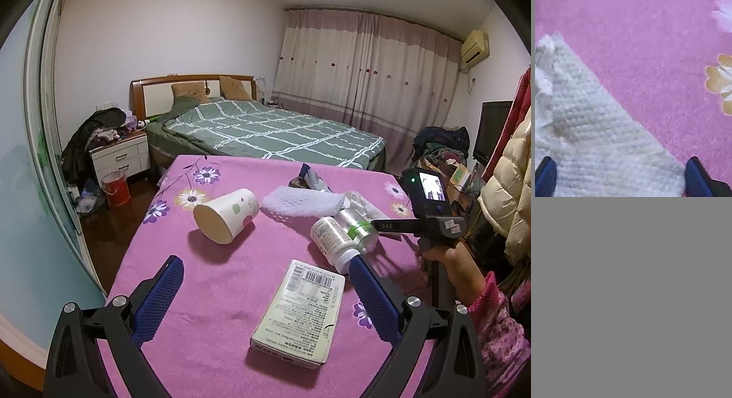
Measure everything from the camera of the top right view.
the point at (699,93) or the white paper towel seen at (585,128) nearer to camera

the white paper towel seen at (585,128)

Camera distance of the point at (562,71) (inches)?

5.4 in

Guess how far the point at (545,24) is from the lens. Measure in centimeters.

19.7 cm

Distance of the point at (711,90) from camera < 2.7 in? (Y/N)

N

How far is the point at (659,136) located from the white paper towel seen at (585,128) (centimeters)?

4.6 cm

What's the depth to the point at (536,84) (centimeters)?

14.0 cm

